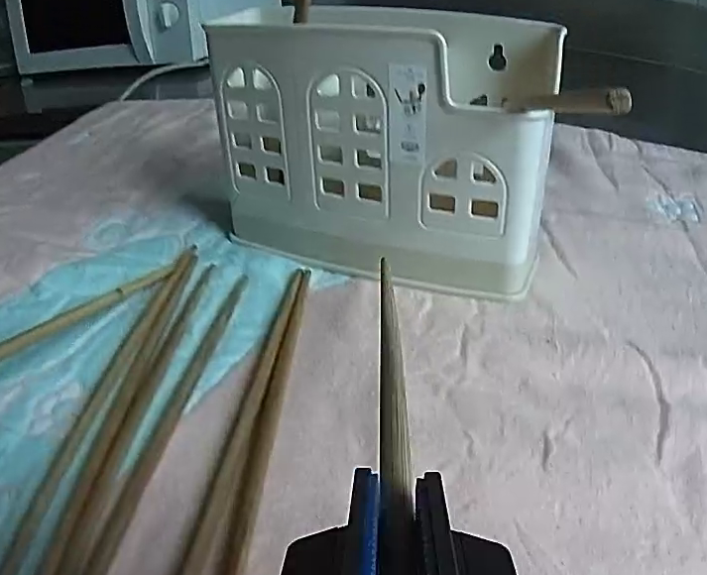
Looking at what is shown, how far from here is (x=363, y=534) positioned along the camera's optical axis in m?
0.097

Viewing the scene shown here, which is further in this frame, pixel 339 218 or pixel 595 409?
pixel 339 218

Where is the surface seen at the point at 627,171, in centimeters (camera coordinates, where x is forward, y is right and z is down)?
(47.6, 23.0, -10.2)

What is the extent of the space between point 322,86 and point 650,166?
0.334 metres

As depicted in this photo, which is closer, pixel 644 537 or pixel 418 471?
pixel 644 537

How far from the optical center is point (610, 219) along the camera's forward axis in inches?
15.80

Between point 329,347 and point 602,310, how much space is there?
0.150 m

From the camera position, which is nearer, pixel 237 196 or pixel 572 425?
pixel 572 425

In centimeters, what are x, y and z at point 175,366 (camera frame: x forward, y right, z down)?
(29.6, -9.0, 3.8)

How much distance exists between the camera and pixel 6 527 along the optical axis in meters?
0.215

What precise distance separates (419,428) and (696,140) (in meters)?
0.547

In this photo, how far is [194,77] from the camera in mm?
821

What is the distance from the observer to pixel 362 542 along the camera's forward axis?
3.69 inches

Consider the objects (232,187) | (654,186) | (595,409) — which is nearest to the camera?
(595,409)

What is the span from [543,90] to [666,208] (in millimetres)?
186

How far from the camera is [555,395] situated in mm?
264

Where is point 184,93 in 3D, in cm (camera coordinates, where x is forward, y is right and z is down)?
(74.8, -22.0, -25.4)

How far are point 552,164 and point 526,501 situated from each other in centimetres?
33.8

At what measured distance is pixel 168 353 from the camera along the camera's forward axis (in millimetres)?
301

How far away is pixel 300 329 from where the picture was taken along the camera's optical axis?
314 millimetres

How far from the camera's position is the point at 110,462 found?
244 millimetres

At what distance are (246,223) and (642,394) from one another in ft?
0.831

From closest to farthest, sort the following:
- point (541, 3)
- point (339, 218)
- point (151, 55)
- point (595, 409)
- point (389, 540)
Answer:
1. point (389, 540)
2. point (595, 409)
3. point (339, 218)
4. point (151, 55)
5. point (541, 3)
